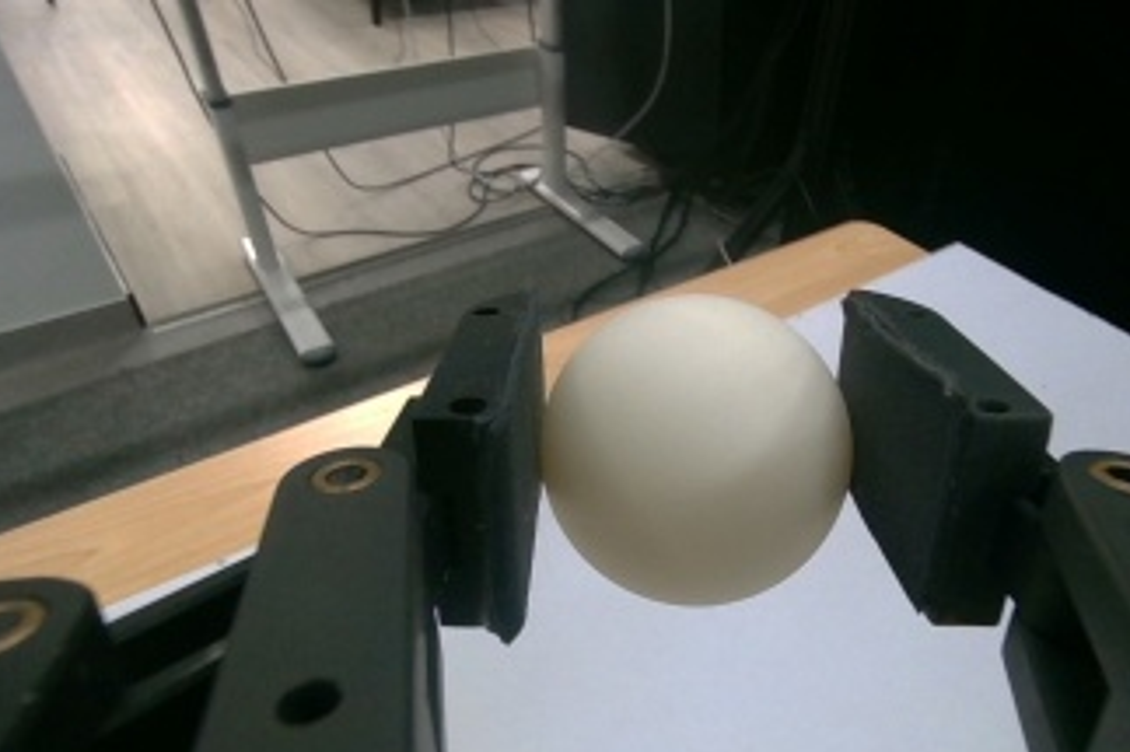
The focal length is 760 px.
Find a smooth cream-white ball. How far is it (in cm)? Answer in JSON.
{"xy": [694, 445], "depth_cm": 10.1}
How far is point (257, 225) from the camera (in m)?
1.683
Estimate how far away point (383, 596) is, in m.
0.062
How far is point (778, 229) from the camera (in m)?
1.794
